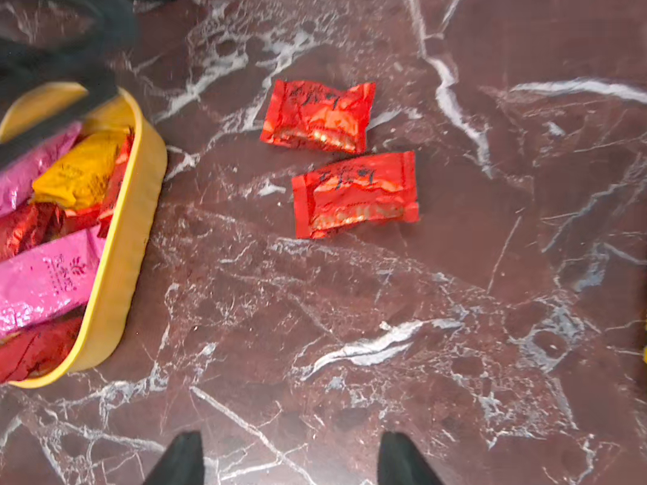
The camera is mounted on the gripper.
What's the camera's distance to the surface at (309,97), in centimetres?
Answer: 34.2 centimeters
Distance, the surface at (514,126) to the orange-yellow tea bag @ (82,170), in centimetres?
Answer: 37.0 centimeters
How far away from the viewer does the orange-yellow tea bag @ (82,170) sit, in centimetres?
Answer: 34.6 centimeters
